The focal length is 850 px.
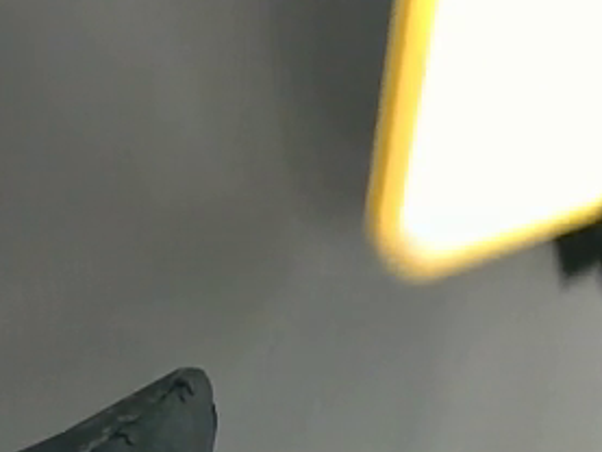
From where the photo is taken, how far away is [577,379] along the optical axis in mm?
239

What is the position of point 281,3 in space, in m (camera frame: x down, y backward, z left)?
(-0.052, -0.205, 0.004)

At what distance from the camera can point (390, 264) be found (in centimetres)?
21.3

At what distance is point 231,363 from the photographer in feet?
0.64

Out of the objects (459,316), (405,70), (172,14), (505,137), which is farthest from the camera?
(459,316)

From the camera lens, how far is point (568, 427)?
237mm

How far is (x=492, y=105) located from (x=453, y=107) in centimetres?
1.1

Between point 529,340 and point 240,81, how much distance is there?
106 millimetres

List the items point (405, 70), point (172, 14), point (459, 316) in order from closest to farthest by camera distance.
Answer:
point (405, 70) → point (172, 14) → point (459, 316)

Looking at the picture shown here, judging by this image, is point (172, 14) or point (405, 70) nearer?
point (405, 70)

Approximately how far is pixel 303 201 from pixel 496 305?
0.209ft

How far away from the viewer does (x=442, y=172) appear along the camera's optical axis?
16.9cm

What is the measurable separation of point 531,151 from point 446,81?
3.7 centimetres

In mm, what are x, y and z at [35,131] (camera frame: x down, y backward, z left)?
(-18, -180, 52)

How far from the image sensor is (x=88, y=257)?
0.18 metres

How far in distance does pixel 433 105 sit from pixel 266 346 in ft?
0.24

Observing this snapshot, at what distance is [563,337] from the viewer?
0.24m

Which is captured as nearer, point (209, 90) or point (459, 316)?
point (209, 90)

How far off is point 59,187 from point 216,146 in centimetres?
3.4

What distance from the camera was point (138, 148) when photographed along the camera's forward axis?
189mm

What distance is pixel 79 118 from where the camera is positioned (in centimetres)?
18.4

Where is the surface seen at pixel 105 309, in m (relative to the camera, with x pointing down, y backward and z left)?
(0.018, -0.183, 0.040)

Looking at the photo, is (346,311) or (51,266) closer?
(51,266)
